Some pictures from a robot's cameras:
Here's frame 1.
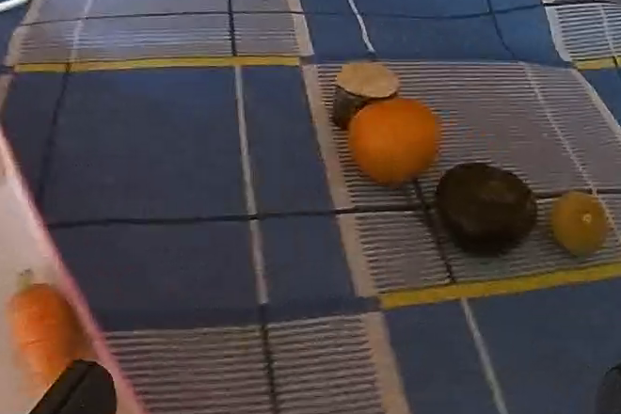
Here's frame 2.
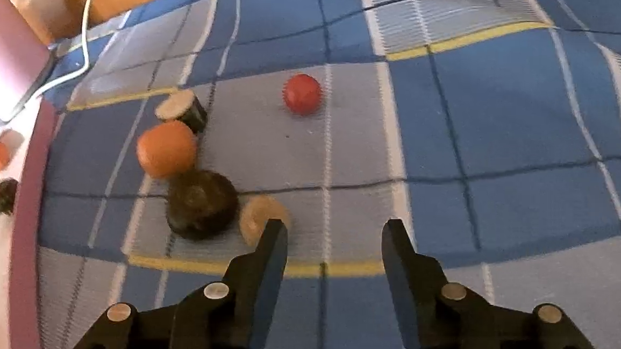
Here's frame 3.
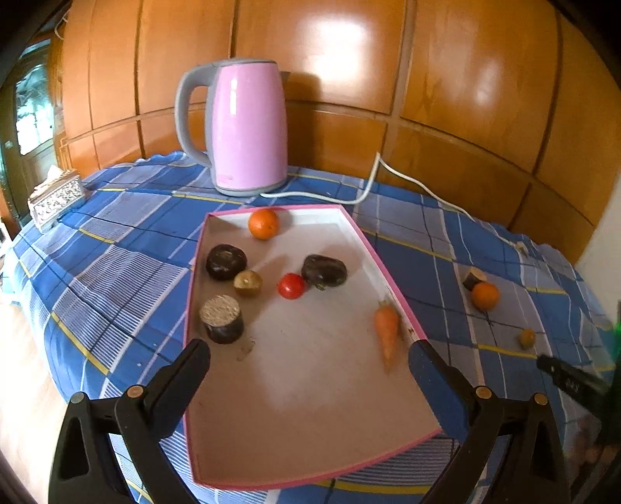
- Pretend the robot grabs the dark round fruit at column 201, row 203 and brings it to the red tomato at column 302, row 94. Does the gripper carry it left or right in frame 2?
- Right.
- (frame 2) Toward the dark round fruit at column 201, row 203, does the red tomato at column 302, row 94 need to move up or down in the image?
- Down.
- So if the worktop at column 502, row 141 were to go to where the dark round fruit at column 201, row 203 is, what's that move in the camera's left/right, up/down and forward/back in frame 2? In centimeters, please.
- Left by 17.4 centimeters, down by 3.4 centimeters, back by 1.6 centimeters.
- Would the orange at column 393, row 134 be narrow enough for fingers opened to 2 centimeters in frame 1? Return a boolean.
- False
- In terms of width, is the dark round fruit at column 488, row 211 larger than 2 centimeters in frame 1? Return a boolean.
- True
